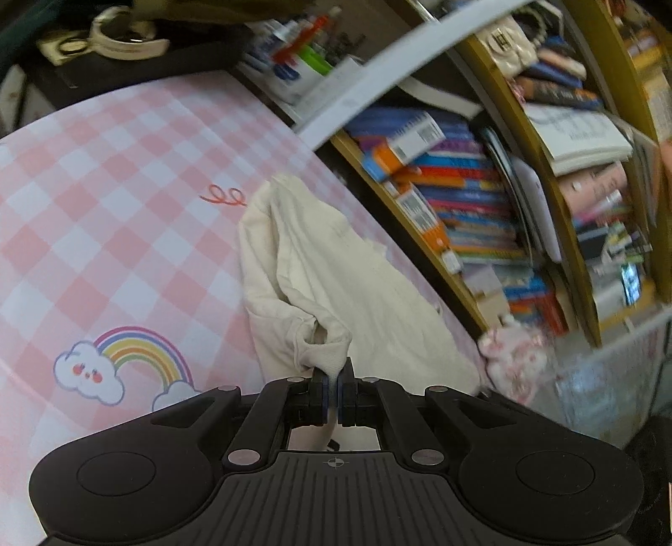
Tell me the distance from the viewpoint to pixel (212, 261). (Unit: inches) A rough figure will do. 9 in
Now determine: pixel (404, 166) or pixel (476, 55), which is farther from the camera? pixel (404, 166)
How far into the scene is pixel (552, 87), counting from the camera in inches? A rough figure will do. 15 in
